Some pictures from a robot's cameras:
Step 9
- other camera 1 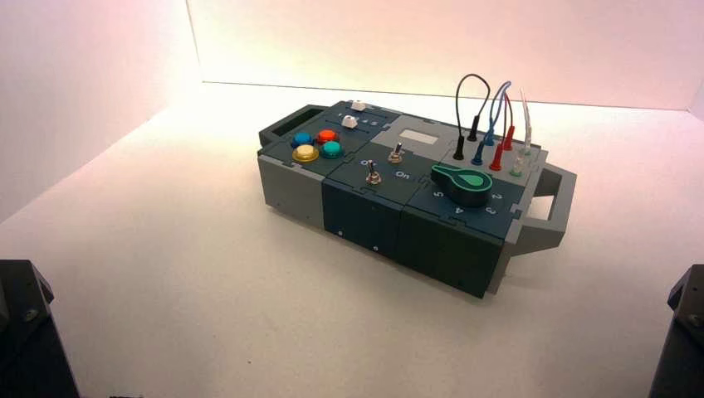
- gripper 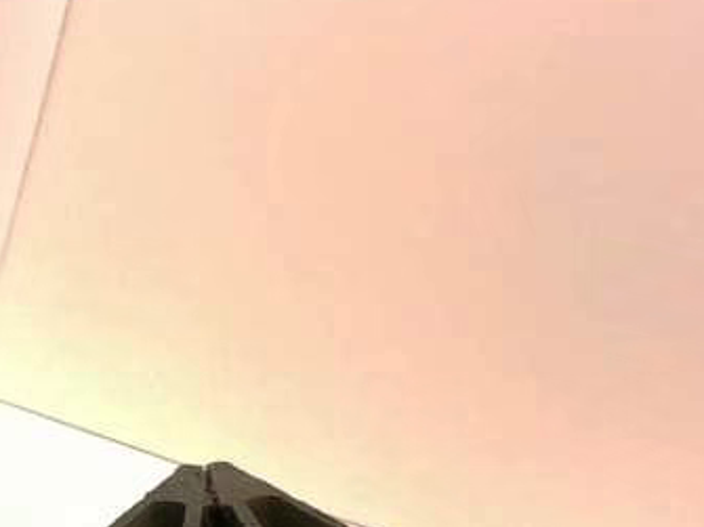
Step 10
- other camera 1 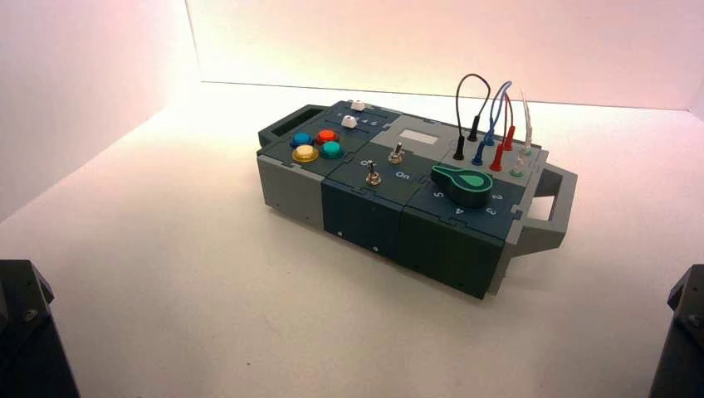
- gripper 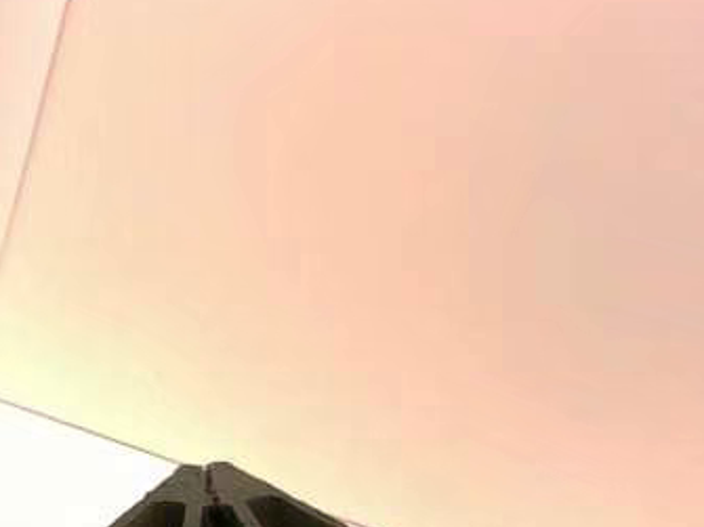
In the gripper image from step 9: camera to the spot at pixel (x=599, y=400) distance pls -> ~76.6 cm
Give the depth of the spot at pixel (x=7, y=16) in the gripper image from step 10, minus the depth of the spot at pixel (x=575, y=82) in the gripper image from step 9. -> -14.6 cm
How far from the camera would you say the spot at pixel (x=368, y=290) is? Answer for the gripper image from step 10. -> ~74.2 cm
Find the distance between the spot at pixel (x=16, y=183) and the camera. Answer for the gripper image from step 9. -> ~70.7 cm
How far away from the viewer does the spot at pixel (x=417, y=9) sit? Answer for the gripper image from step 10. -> ~69.0 cm
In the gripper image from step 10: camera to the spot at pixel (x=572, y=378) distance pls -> ~76.1 cm
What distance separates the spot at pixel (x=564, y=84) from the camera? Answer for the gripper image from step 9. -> ~70.6 cm
